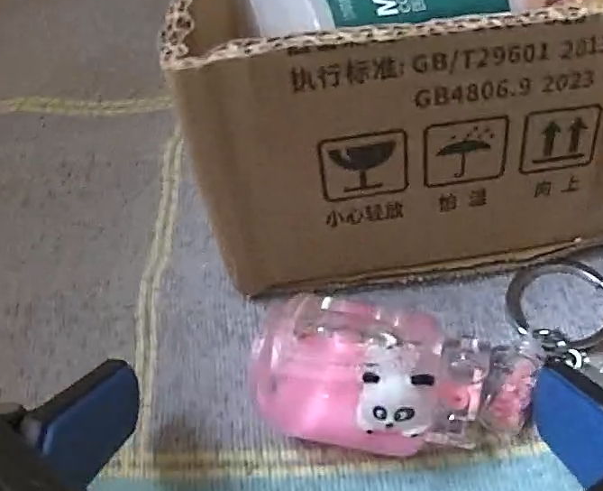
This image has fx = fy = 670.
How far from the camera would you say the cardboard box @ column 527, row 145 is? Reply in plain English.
Roughly 151 millimeters from the viewpoint.
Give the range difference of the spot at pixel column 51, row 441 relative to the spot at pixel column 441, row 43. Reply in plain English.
-27 millimeters.
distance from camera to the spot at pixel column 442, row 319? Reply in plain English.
175 millimeters.
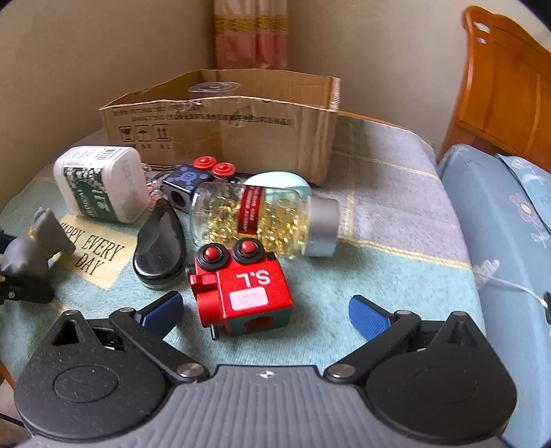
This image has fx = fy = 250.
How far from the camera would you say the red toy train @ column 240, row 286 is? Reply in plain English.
Roughly 129 millimeters from the viewpoint.
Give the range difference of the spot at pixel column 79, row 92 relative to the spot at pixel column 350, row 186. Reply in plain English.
91 millimeters.
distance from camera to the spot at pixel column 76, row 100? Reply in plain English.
339 millimeters.
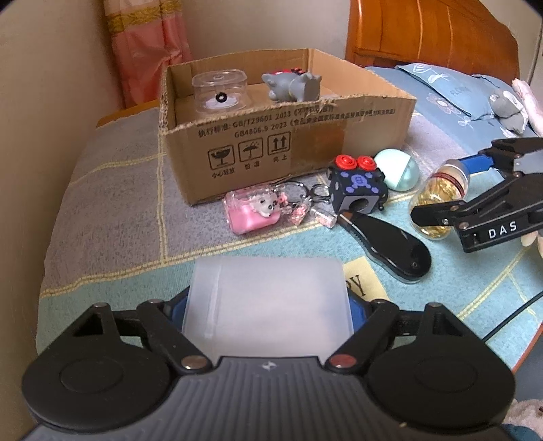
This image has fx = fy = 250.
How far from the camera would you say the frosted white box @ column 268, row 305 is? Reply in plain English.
Roughly 115 millimeters from the viewpoint.
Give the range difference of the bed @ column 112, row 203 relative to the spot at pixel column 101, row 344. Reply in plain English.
160 millimeters.
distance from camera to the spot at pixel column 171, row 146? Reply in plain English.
162 millimeters.
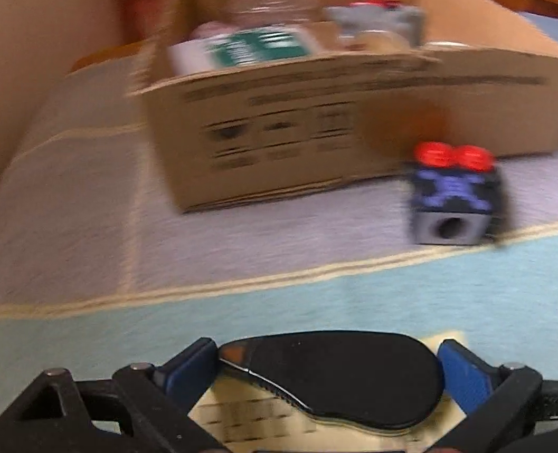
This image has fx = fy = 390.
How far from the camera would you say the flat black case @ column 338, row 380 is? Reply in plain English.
Roughly 128 millimeters from the viewpoint.
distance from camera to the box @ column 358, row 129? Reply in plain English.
188 millimeters.
